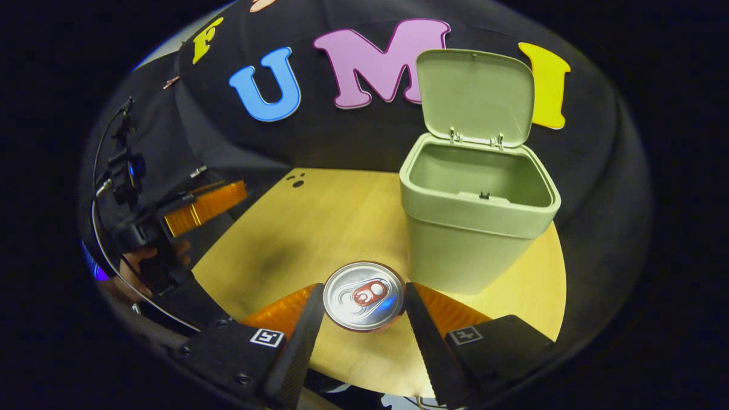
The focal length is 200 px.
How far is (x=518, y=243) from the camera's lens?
17.1 cm

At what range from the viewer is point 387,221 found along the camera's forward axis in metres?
0.542

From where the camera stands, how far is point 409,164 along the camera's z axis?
24.5cm

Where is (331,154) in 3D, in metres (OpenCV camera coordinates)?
(-0.129, -0.227, 0.734)

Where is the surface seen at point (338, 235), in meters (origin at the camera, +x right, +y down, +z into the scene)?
(-0.073, 0.097, 0.529)

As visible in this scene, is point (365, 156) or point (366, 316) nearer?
point (366, 316)

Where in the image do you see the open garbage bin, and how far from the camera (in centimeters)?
[477, 224], 18.5 centimeters

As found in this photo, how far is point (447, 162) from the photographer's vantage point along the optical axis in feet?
1.190

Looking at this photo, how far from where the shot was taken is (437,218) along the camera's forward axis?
211 millimetres

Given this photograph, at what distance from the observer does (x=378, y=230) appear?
20.49 inches

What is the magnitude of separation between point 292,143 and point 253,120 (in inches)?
8.38

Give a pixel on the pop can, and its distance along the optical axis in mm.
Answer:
(363,295), 124 mm

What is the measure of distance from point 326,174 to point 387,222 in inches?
17.01

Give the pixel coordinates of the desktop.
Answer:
(314, 224)

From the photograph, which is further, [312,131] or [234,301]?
[312,131]

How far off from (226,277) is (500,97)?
0.823m

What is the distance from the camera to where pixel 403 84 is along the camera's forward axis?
388 mm

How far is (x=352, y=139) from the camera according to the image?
2.064 ft

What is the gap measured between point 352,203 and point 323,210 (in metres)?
0.100

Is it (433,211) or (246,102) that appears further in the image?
(246,102)
